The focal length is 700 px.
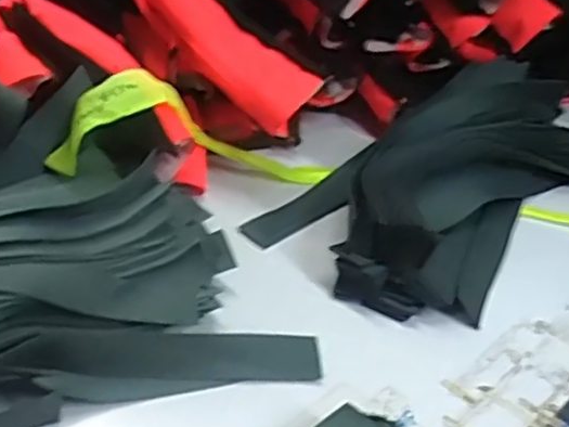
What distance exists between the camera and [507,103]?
870 millimetres

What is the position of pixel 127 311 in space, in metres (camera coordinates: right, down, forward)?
(-0.124, 0.077, 0.535)

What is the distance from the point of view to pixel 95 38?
66.0 cm

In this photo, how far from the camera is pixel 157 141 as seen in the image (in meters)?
0.661

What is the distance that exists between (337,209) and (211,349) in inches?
9.45

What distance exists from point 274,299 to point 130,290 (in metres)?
0.147

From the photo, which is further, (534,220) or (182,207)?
(534,220)

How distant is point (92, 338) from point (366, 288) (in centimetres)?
25.5

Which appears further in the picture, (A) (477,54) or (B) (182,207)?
(A) (477,54)

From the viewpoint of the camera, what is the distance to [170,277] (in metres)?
0.579

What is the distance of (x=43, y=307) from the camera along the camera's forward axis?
0.494 metres

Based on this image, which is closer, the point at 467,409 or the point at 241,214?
the point at 467,409

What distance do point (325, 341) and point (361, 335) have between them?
0.045 meters

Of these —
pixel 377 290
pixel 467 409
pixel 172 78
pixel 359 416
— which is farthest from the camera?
pixel 172 78

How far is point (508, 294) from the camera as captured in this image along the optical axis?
0.696m

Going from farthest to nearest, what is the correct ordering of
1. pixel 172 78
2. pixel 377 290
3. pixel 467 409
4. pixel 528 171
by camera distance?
pixel 528 171 > pixel 172 78 > pixel 377 290 > pixel 467 409

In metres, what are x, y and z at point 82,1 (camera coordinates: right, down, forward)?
(-0.219, -0.230, 0.748)

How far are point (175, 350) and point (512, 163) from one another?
48.2 centimetres

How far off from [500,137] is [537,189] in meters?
0.076

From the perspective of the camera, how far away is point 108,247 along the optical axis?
1.850ft

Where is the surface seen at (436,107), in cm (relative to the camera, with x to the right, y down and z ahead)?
(16.8, -11.9, 85.2)

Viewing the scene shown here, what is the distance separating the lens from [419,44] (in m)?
0.901

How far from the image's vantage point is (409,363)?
611 mm
